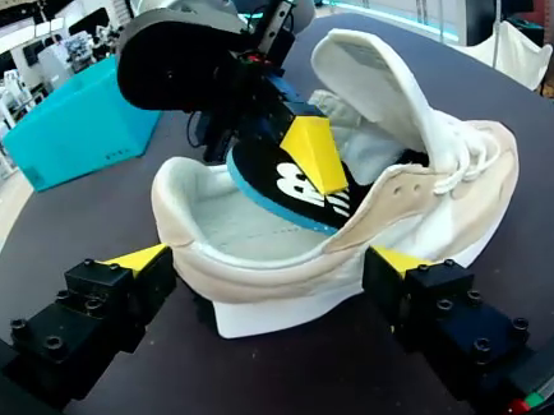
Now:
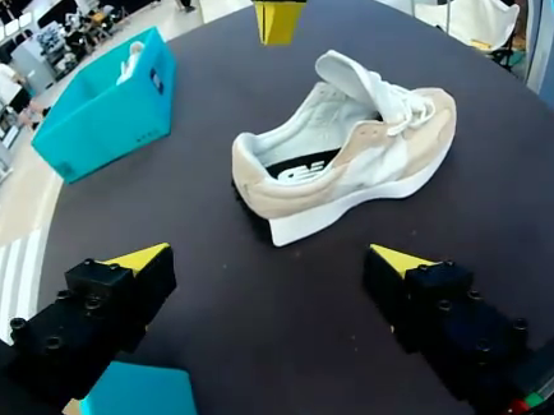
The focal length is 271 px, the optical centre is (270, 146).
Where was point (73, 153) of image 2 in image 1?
[41, 159]
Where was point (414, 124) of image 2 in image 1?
[470, 174]
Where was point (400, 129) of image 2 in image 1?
[452, 183]
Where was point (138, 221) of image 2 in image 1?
[81, 253]
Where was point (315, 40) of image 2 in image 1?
hidden
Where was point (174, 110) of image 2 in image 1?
[157, 130]
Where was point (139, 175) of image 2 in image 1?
[99, 199]
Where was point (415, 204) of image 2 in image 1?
hidden
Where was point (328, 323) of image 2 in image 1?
out of view
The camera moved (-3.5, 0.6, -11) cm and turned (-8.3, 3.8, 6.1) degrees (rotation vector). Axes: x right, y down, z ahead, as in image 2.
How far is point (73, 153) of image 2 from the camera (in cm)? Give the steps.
Match in image 1: (41, 159)
Lens distortion: too large to triangulate
Depth ≈ 45.2 cm
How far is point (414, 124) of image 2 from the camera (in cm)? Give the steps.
Match in image 1: (470, 174)
Lens distortion: too large to triangulate
Depth ≈ 24.7 cm
